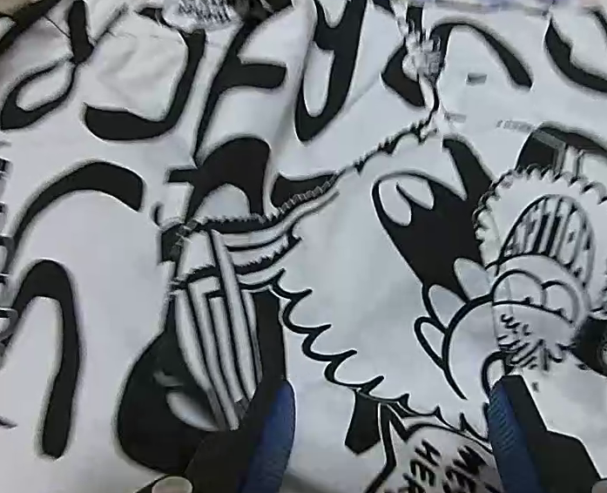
Q: Say the depth of pixel <583, 309>.
A: 17.4 cm
Q: What depth does the camera see pixel <191, 20> at?
A: 27.6 cm
Q: In this picture, how far from the camera is pixel <53, 420>?
A: 16.1 cm
Q: Check whether pixel <605, 347> lies at a greater depth than pixel <35, 34>. True or false?
A: false
Q: From the camera, how far is pixel <41, 327>?
A: 17.8 cm
Q: I want to know how far pixel <69, 184> is from the camera.
A: 21.1 cm
